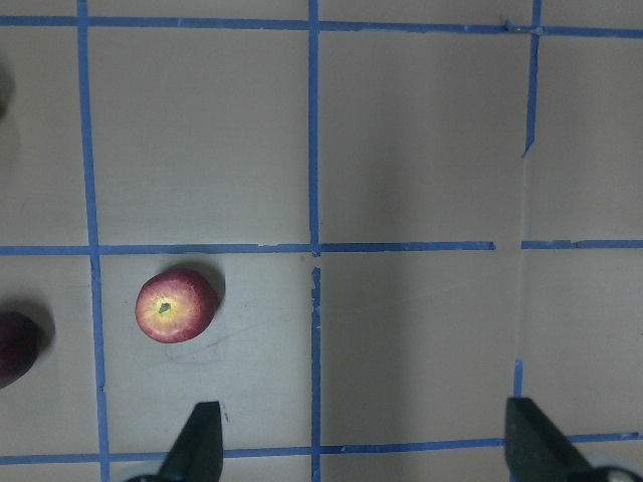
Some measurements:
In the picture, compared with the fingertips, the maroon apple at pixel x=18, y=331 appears higher.
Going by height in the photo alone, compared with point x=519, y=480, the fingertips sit higher.
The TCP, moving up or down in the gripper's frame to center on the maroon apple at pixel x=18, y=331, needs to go 3 inches down.
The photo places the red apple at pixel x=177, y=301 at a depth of 18 inches.
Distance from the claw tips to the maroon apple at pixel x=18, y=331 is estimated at 18 inches.
